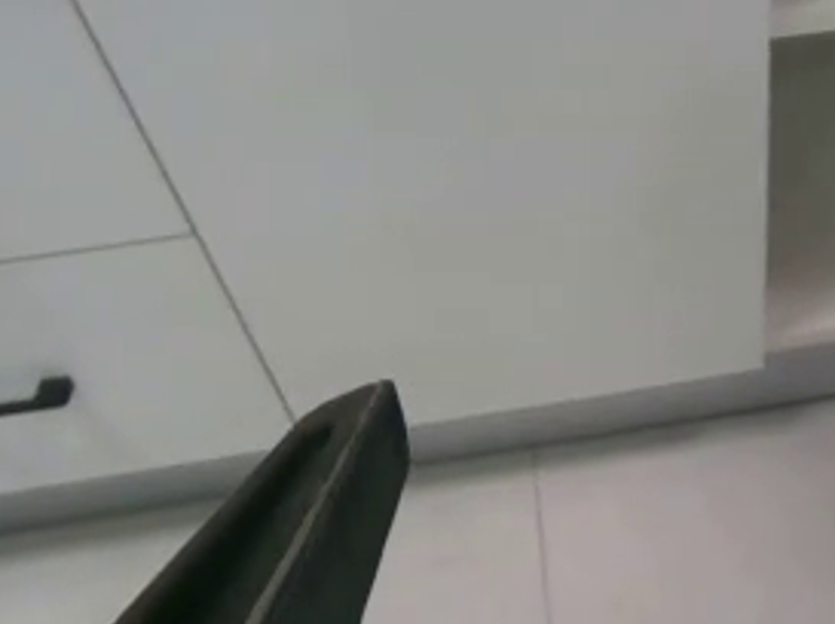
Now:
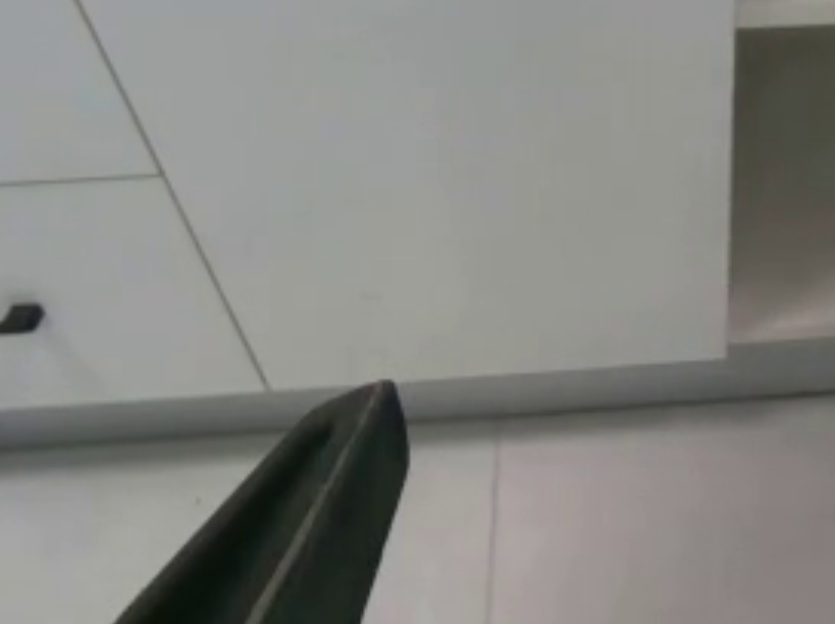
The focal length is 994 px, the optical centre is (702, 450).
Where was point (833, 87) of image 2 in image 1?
[827, 88]
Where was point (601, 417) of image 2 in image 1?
[635, 437]
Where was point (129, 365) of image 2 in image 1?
[162, 429]
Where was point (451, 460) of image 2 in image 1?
[494, 494]
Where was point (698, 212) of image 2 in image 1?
[734, 225]
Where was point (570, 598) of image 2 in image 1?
[631, 622]
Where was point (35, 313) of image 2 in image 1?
[65, 386]
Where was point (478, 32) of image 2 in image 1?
[515, 63]
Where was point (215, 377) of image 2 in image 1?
[250, 433]
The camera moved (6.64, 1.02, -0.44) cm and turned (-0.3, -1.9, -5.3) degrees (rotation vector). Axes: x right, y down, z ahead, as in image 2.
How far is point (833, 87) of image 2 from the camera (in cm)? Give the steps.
Match in image 1: (827, 88)
Lens distortion: small
Without the rotation = (827, 88) rotated by (0.3, 1.9, 5.3) degrees = (894, 95)
Shift in x = 894 - 833 = 61 px
Pixels from centre = 894 - 702 = 192 px
Depth = (focal length · move right - pixels from centre · move ahead) / shift = (994 · 6.64 - 192 · (-0.44)) / 61 = (6600.16 - (-84.48)) / 61 = 6684.64 / 61 = 109.6 cm
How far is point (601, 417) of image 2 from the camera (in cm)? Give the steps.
Match in image 1: (635, 437)
Lens distortion: small
Without the rotation = (635, 437) rotated by (0.3, 1.9, 5.3) degrees = (670, 427)
Shift in x = 670 - 601 = 69 px
Pixels from centre = 670 - 702 = -32 px
Depth = (focal length · move right - pixels from centre · move ahead) / shift = (994 · 6.64 - (-32) · (-0.44)) / 69 = (6600.16 - 14.08) / 69 = 6586.08 / 69 = 95.5 cm
